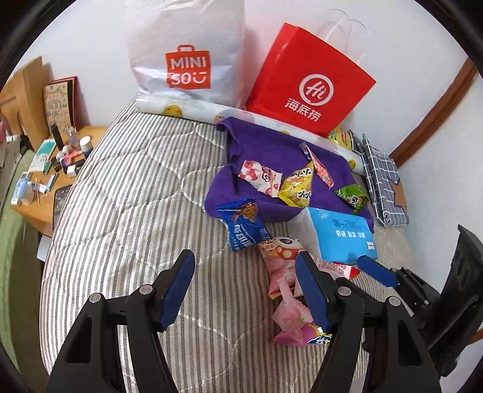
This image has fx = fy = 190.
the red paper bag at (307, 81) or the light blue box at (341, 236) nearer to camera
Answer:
The light blue box.
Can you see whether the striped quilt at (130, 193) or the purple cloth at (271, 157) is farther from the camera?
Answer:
The purple cloth.
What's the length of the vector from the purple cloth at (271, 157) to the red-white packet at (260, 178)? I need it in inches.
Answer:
Around 4.1 in.
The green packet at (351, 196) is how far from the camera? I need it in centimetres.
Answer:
Around 35.1 cm.
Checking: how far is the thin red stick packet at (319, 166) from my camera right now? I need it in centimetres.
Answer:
Around 39.7 cm.
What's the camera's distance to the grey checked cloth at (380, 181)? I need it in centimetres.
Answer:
Around 43.5 cm.
